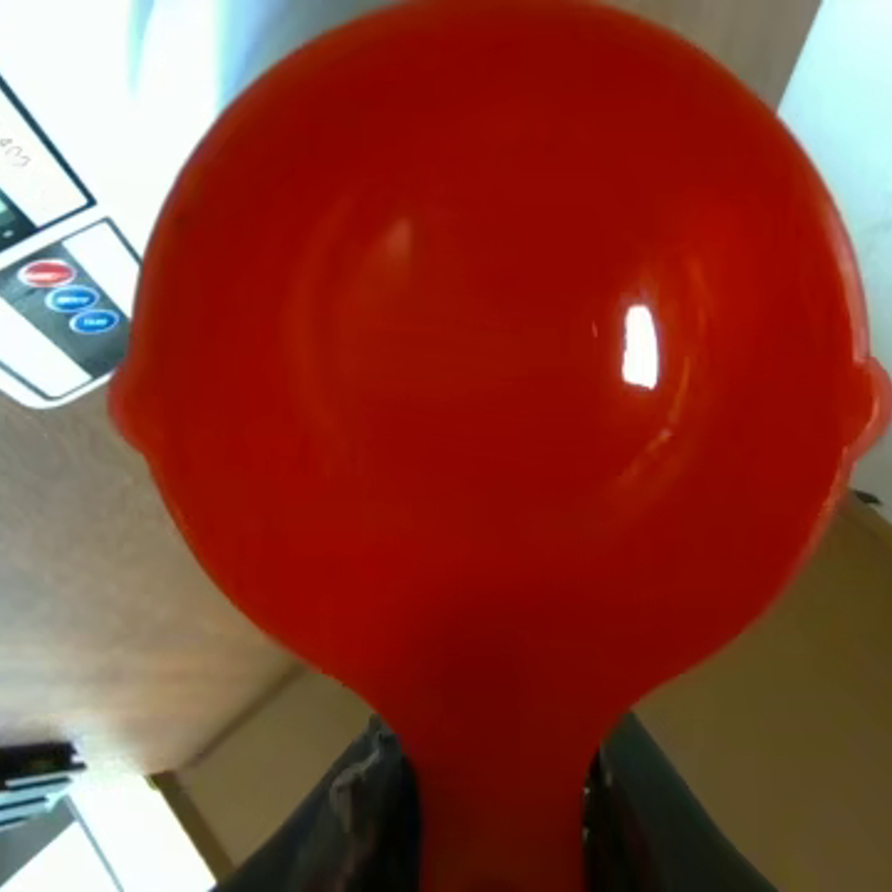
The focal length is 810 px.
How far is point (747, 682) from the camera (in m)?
0.94
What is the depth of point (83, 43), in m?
0.19
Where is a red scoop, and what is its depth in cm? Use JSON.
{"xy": [501, 392], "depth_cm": 8.0}
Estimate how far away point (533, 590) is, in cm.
7.9
